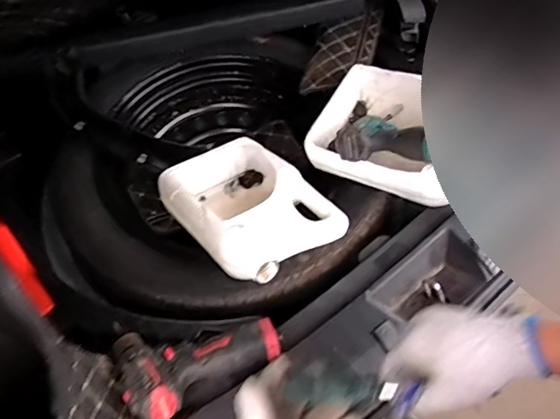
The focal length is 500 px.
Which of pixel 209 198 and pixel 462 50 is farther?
pixel 462 50

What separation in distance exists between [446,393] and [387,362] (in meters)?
0.067

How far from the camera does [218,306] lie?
2.652 feet

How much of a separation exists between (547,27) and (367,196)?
1.923 feet

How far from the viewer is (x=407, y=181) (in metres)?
0.788

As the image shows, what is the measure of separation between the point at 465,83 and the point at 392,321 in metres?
0.778

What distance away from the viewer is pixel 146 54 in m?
1.152

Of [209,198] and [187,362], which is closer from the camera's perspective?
[187,362]

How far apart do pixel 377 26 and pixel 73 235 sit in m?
0.741

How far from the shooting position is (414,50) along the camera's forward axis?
1039mm

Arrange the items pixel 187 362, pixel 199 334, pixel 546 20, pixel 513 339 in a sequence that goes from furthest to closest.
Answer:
pixel 546 20 > pixel 199 334 > pixel 187 362 > pixel 513 339

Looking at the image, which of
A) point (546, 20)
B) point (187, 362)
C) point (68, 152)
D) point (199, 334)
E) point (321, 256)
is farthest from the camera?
point (546, 20)

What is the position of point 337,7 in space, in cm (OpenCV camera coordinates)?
(12.1, -42.4, 104.2)

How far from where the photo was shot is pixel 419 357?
421 millimetres

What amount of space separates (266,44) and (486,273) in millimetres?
680

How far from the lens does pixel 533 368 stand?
39.8cm

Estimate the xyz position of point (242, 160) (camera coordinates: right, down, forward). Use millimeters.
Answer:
(-74, -98, 986)

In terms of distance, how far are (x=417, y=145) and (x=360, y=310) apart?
25.8 cm

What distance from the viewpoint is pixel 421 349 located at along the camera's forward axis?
1.380ft

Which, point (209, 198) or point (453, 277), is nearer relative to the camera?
point (453, 277)

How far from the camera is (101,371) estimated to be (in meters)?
0.642

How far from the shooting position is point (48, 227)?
0.971m

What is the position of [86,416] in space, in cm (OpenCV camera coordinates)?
(-23.2, 24.7, 59.5)
